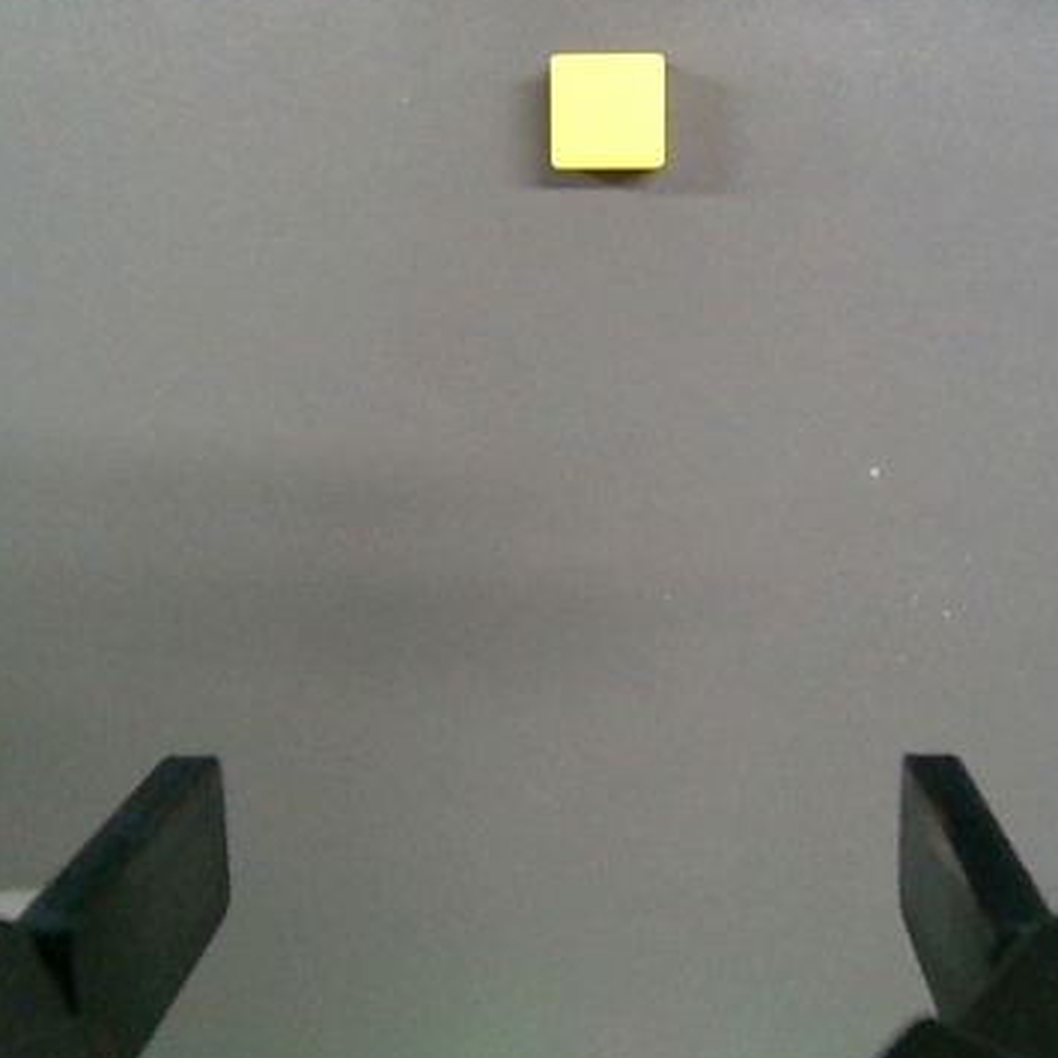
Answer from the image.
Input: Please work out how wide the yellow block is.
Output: Something like 0.049m.
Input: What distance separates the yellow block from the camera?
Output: Approximately 0.507m.
